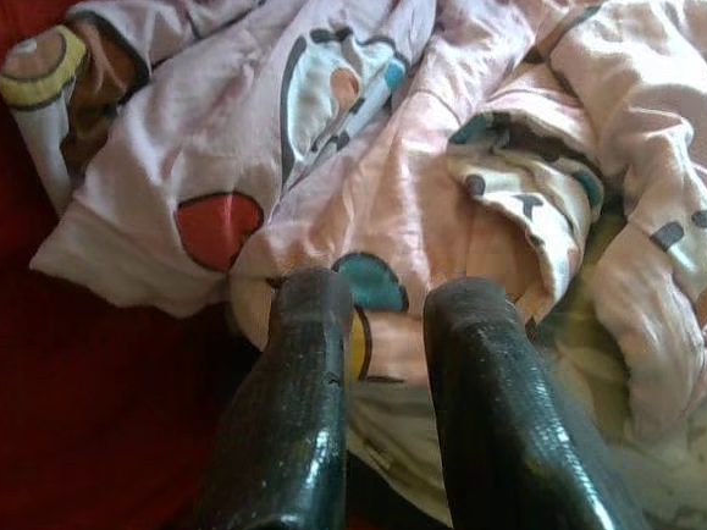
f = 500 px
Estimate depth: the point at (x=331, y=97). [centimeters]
35.7 cm
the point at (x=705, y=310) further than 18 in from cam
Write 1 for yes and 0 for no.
0
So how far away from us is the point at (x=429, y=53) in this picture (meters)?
0.421 m
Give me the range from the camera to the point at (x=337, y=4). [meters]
0.402 m
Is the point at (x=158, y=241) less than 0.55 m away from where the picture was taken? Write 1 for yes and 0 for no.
1
